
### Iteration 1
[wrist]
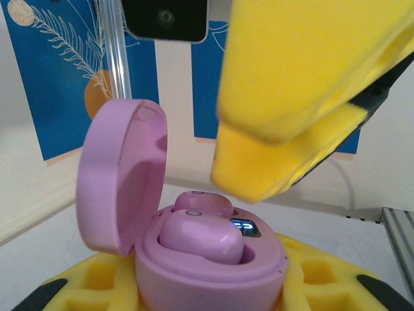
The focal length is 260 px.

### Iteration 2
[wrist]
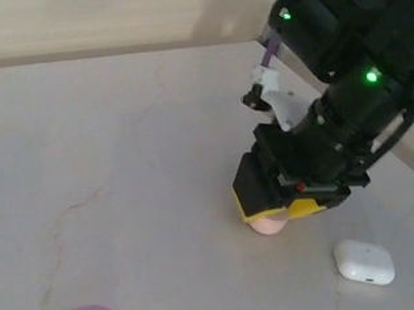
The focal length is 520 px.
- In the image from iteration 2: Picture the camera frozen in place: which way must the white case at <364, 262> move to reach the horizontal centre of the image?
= left
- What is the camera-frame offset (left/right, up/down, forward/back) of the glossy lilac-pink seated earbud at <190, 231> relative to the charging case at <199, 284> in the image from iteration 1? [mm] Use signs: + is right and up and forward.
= [-2, 7, 10]
